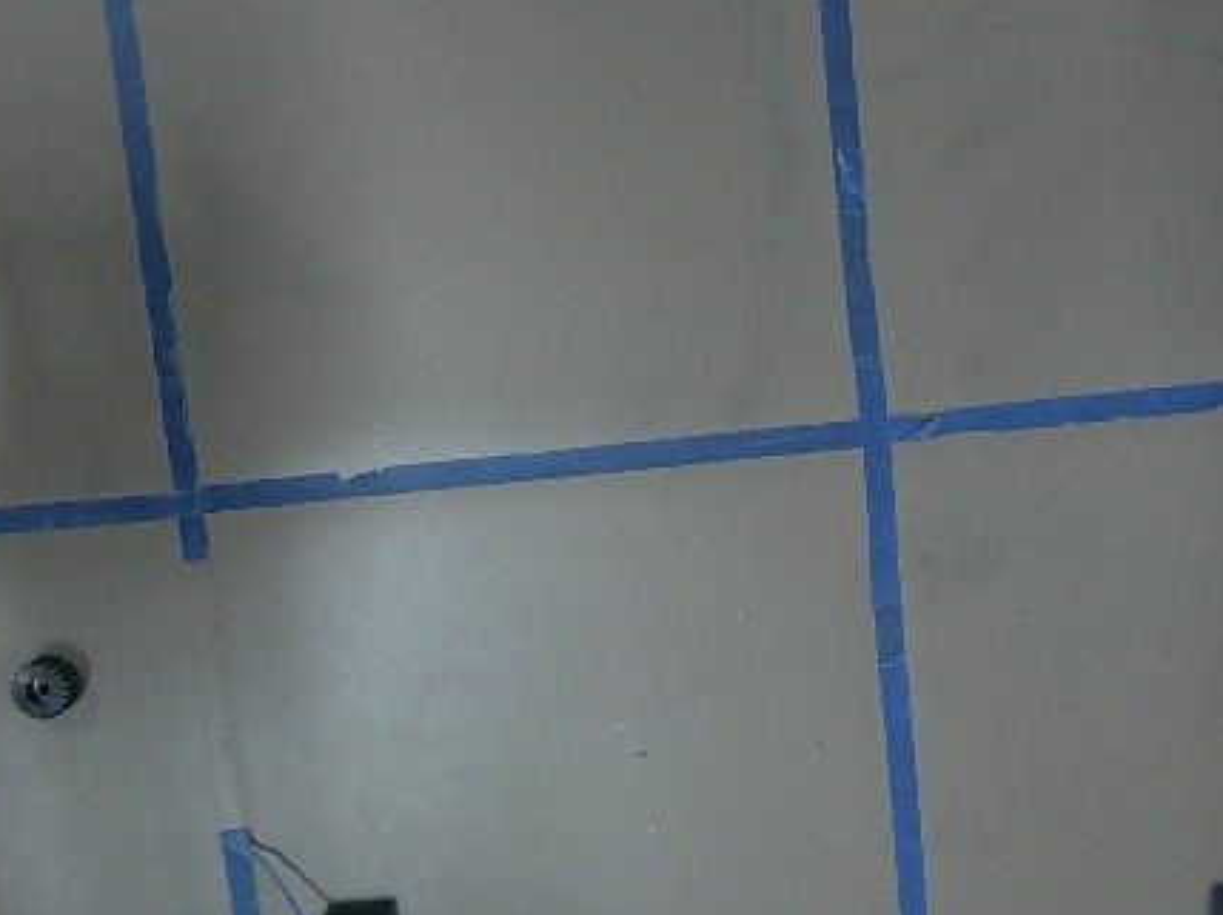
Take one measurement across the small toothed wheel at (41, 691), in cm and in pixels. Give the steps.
True size ≈ 2.5 cm
Edge pixels: (22, 711), (72, 661)
Size in pixels = sqrt((72 - 22)^2 + (711 - 661)^2) = 71 px
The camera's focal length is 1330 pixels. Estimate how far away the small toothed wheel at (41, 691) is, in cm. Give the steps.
Depth = focal length * true size / size in pixels = 1330 * 2.5 / 71 = 46.8 cm
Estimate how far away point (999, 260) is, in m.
0.459
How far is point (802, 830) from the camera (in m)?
0.487
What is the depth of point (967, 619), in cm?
47.6
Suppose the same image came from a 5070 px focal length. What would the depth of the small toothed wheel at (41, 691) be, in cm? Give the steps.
Depth = focal length * true size / size in pixels = 5070 * 2.5 / 71 = 178.5 cm
